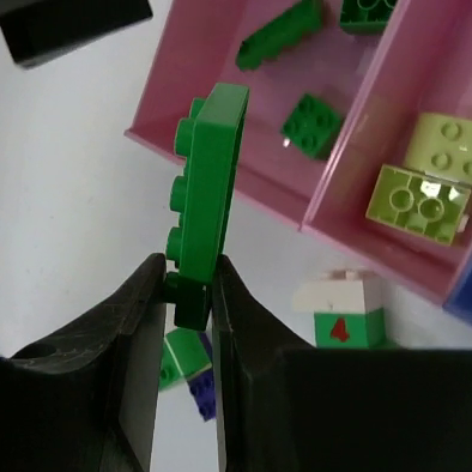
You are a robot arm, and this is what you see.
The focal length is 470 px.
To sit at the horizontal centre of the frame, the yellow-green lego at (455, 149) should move left.
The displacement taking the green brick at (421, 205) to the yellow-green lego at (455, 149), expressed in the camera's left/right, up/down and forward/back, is 14 millimetres right, 29 millimetres up and 9 millimetres back.
